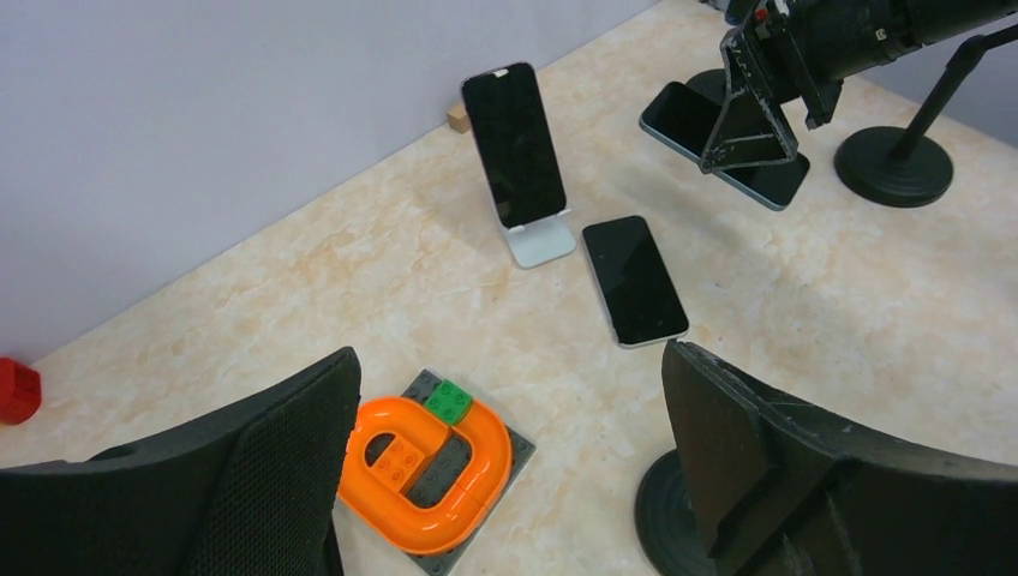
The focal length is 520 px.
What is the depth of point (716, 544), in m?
0.11
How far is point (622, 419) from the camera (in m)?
0.45
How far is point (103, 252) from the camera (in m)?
0.52
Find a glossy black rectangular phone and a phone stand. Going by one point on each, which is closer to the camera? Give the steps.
Glossy black rectangular phone: at (680, 114), depth ≈ 45.7 cm
Phone stand: at (539, 240), depth ≈ 55.8 cm
Depths: 45.7 < 55.8
Closer: glossy black rectangular phone
